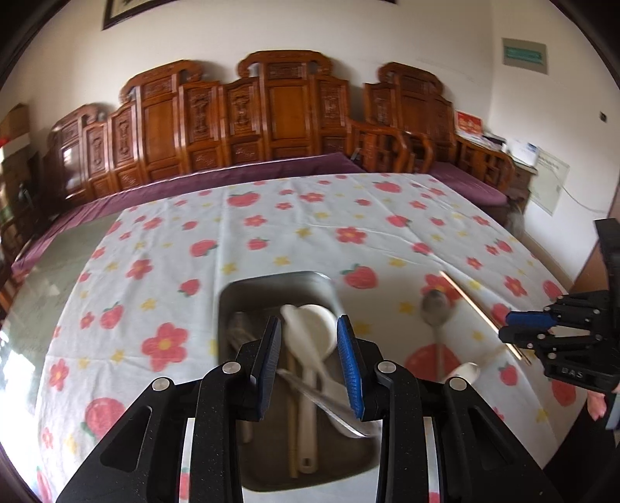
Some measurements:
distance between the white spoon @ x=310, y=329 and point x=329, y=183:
0.47 m
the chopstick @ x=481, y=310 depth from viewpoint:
0.28 m
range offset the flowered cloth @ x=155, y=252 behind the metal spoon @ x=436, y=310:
0.11 m
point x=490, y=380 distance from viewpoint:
0.20 m
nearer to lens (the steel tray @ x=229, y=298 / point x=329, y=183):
The steel tray @ x=229, y=298
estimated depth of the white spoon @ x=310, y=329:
0.24 m
